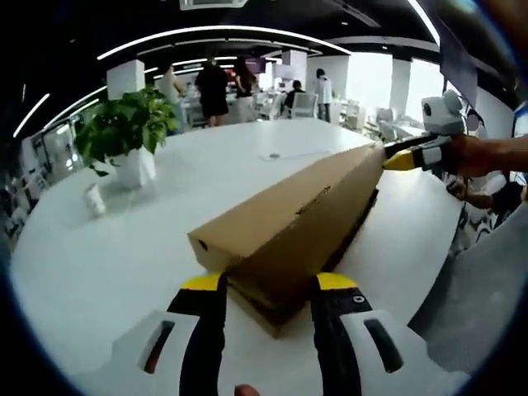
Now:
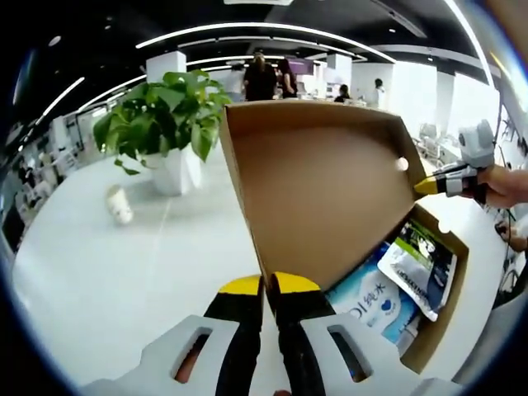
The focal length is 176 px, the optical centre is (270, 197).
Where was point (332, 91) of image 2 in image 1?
[285, 87]
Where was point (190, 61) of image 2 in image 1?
[148, 68]
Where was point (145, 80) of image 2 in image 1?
[106, 91]
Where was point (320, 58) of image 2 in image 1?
[275, 55]
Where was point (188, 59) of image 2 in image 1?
[146, 67]
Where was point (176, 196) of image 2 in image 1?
[137, 188]
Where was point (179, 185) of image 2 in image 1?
[139, 178]
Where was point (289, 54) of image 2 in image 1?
[245, 53]
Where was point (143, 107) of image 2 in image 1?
[109, 120]
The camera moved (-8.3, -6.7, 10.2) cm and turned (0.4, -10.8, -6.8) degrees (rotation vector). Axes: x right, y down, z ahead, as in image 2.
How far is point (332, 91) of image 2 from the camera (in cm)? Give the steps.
Match in image 1: (285, 87)
Lens distortion: too large to triangulate
Depth ≈ 321.6 cm
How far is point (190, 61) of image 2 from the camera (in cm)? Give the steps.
Match in image 1: (148, 68)
Lens distortion: too large to triangulate
Depth ≈ 418.9 cm
